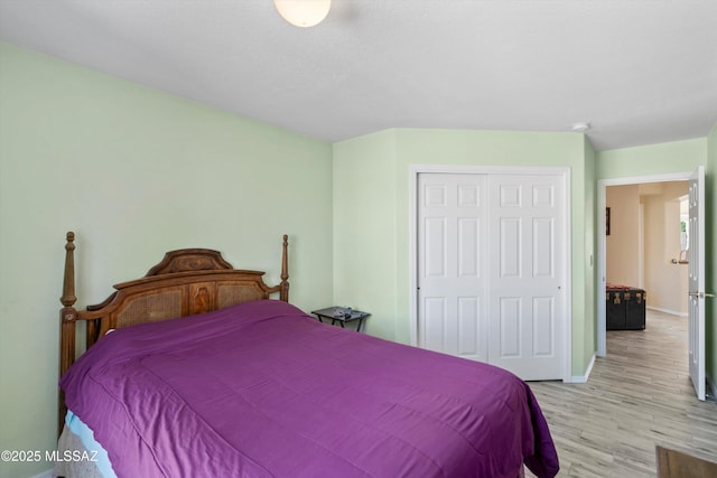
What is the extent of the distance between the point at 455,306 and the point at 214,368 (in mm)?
2285

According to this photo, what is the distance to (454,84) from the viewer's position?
2.26m

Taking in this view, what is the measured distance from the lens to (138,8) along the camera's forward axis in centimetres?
152

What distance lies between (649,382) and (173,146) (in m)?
4.56

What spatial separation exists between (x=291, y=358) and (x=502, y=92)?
2.18m

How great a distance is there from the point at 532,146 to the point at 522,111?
2.14 ft

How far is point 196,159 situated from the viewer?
2.59 m

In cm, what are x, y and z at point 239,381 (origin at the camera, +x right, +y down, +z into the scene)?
(-54, 65, 158)

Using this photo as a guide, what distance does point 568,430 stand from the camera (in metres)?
2.45

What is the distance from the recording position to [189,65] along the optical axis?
6.66 feet

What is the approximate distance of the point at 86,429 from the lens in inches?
62.7

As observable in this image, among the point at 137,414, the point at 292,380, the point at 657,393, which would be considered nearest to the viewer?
the point at 137,414

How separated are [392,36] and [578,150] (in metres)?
2.44

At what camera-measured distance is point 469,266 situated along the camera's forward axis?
3311mm

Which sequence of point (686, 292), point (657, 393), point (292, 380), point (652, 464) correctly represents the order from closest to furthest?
point (292, 380), point (652, 464), point (657, 393), point (686, 292)

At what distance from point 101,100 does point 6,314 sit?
4.30 ft

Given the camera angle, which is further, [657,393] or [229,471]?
[657,393]

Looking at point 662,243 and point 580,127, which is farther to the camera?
point 662,243

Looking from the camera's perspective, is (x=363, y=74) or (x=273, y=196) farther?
(x=273, y=196)

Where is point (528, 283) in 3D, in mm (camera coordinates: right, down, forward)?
(1622, 428, 3316)

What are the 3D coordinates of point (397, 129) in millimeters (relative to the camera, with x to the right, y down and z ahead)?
(354, -1006, 3180)

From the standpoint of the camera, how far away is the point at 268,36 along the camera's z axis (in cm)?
172

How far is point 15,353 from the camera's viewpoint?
183 centimetres
